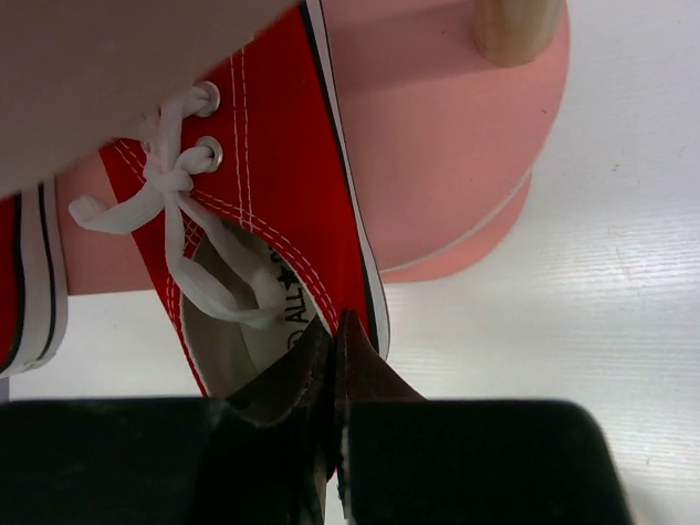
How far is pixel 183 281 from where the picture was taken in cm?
12.8

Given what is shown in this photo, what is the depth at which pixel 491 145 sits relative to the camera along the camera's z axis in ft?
0.548

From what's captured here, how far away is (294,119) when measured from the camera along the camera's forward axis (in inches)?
5.68

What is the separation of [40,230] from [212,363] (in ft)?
0.464

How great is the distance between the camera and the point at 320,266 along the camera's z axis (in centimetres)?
13.5

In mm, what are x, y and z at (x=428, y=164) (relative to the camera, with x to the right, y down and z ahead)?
(31, -39, 174)

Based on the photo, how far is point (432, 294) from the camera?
0.364 m

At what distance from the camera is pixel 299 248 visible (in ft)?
0.440

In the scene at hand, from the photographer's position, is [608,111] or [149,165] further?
[608,111]

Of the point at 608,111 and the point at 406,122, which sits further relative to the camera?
the point at 608,111

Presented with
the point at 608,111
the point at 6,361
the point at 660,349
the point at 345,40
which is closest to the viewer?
the point at 345,40

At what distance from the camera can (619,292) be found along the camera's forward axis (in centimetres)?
32.1

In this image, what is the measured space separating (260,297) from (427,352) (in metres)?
0.245

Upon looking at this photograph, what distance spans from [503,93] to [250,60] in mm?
94

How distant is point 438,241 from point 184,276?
0.096 metres

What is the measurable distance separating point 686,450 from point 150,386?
46.8cm

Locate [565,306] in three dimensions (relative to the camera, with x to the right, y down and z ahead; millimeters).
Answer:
(165, 34, 332)

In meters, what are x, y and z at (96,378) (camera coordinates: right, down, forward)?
(-0.277, 0.127, 0.475)

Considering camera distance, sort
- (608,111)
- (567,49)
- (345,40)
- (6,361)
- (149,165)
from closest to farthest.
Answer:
(149,165), (567,49), (345,40), (6,361), (608,111)

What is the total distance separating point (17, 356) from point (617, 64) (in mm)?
434

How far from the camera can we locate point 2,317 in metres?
0.200

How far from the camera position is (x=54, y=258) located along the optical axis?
22.1 cm
